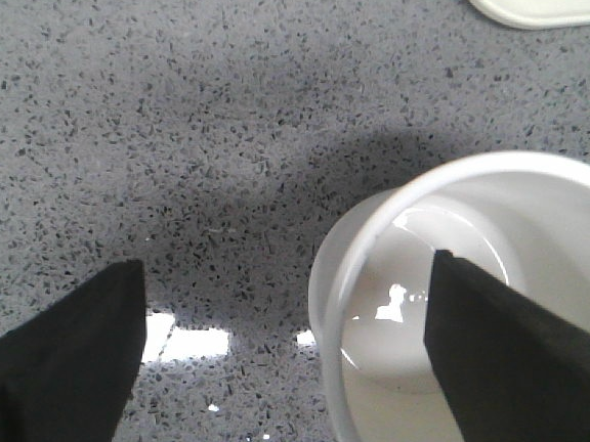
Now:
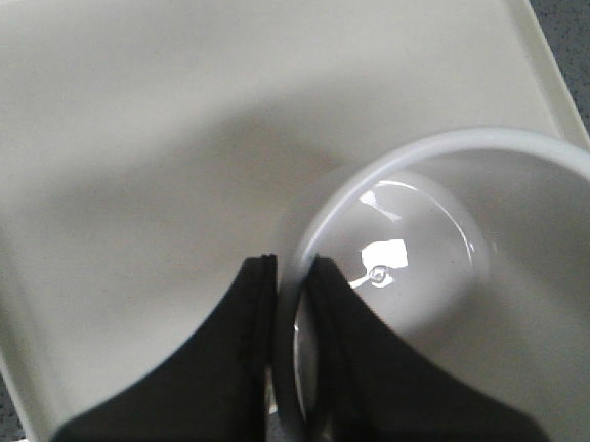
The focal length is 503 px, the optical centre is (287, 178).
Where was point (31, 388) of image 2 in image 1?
out of view
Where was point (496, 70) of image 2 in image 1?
out of view
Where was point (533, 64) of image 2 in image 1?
out of view
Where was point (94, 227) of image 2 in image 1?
out of view
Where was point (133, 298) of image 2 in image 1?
out of view
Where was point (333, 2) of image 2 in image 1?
out of view
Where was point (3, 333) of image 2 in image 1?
out of view
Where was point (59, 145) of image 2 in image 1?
out of view
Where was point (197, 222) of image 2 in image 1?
out of view
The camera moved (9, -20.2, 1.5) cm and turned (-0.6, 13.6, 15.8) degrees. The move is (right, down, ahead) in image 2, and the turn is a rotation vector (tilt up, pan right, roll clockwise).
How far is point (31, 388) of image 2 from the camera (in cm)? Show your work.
In image 1: out of view, so can't triangulate
Depth ≈ 20.2 cm
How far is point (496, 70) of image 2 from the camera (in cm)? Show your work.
In image 1: out of view, so can't triangulate
Depth ≈ 27.9 cm
